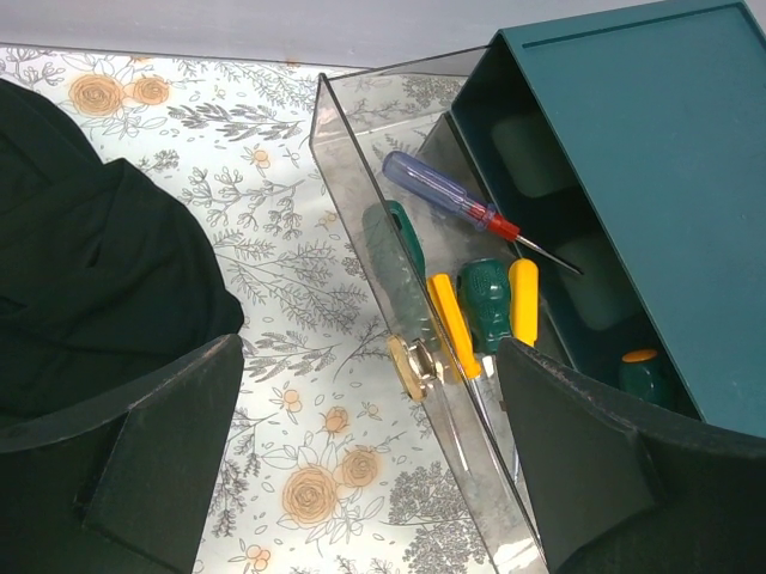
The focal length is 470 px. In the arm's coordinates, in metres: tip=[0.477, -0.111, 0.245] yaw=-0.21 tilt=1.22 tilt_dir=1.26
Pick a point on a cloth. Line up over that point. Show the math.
Cloth: pixel (113, 289)
Where the gripper would land: (290, 406)
Offset right in the picture ≈ -0.122 m
Offset up in the picture ≈ 0.064 m
Picture right, in the arm's axes = (cos(yaw), sin(yaw)) = (cos(-0.21), sin(-0.21)) = (0.978, -0.208)
Picture up, in the arm's axes = (-sin(yaw), cos(yaw)) = (0.208, 0.978)
Move = offset right × picture right + offset up × picture up = -0.122 × (0.978, -0.208) + 0.064 × (0.208, 0.978) = (-0.106, 0.088) m
Target = tip + move = (0.477, -0.111) + (-0.106, 0.088) = (0.371, -0.023) m
Distance to move = √((-0.106)² + 0.088²) = 0.138 m
Already lined up (within 0.02 m)? 0.138 ≥ 0.02, so no
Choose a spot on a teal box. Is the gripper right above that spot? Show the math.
Teal box: pixel (611, 126)
Where the gripper would land: (290, 406)
Offset right in the picture ≈ 0.165 m
Offset up in the picture ≈ 0.159 m
Picture right, in the arm's axes = (cos(yaw), sin(yaw)) = (cos(-0.21), sin(-0.21)) = (0.978, -0.208)
Picture up, in the arm's axes = (-sin(yaw), cos(yaw)) = (0.208, 0.978)
Move = offset right × picture right + offset up × picture up = 0.165 × (0.978, -0.208) + 0.159 × (0.208, 0.978) = (0.194, 0.121) m
Target = tip + move = (0.477, -0.111) + (0.194, 0.121) = (0.671, 0.010) m
Distance to move = √(0.194² + 0.121²) = 0.229 m
Lined up (within 0.02 m)? 0.229 ≥ 0.02, so no
